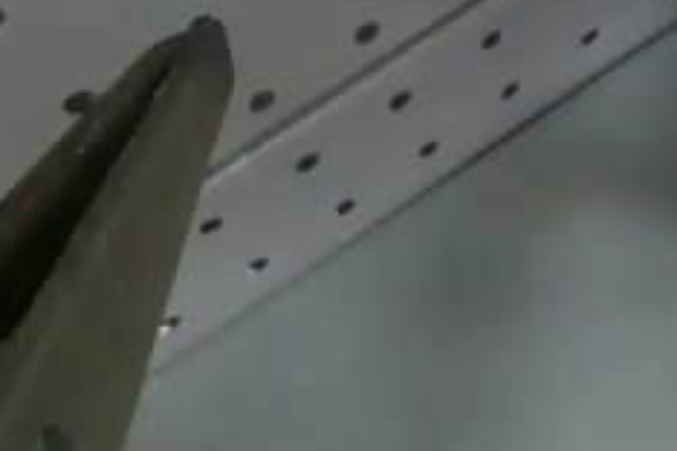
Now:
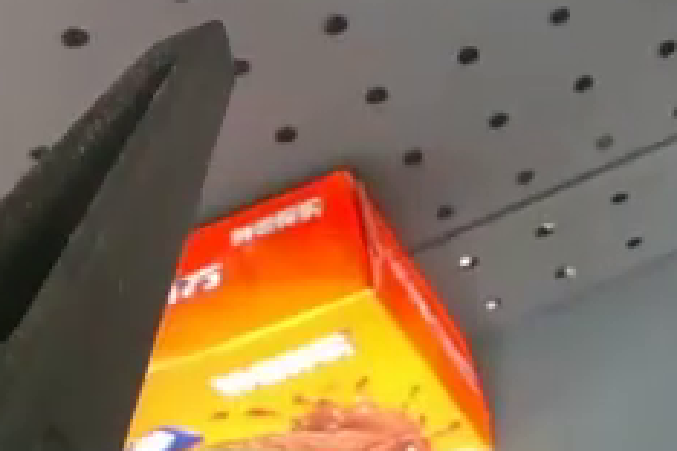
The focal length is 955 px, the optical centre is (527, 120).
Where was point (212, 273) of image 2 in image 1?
out of view
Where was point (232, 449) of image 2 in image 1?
out of view
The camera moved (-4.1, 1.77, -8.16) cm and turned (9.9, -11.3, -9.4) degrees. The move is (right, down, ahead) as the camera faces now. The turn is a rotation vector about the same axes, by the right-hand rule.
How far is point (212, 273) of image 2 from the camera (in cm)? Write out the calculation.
In image 1: out of view, so can't triangulate
Depth ≈ 23.5 cm
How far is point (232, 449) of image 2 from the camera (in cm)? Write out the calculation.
In image 1: out of view, so can't triangulate
Depth ≈ 25.3 cm
